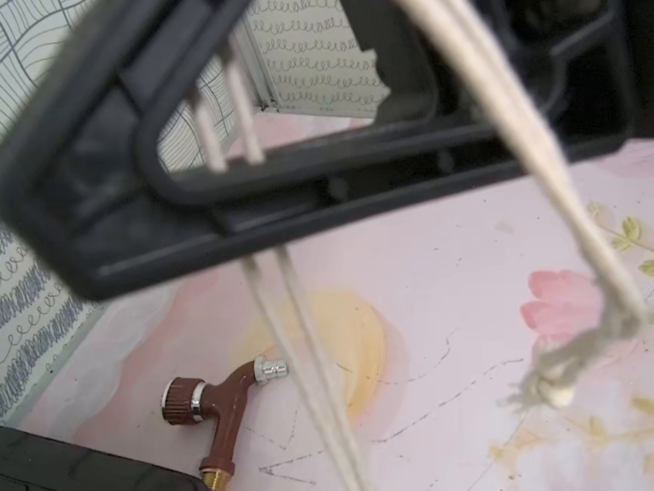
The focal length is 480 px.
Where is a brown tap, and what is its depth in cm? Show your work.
Location: (196, 401)
Endpoints: (168, 385), (240, 423)
Apparent span = √((240 − 168)² + (423 − 385)²) = 81 px
Actual span ≈ 7.1 cm
Distance = focal length × actual span / apparent span = 480 × 7.1 / 81 = 42.1 cm
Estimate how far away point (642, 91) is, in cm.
7.2
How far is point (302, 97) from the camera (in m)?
0.800
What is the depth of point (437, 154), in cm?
6.5
